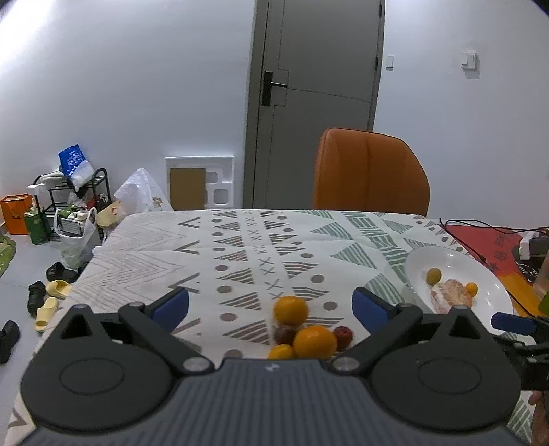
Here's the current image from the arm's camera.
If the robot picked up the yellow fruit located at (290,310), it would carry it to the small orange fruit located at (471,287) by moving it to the right in the frame.
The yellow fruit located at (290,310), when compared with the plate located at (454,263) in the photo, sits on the left.
